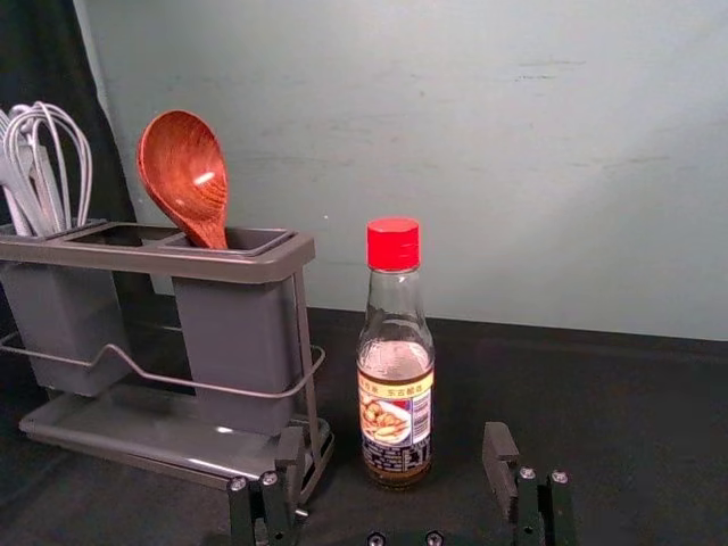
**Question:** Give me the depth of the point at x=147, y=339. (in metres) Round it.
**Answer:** Around 0.50 m.

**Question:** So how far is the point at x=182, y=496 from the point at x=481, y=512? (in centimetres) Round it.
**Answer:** Around 19 cm.

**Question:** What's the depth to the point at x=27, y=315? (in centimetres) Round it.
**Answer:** Around 31 cm.

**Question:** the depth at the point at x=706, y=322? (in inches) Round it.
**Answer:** Around 29 in.

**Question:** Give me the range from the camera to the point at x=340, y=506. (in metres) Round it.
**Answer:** Around 0.28 m.

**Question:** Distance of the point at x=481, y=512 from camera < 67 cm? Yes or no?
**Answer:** Yes.

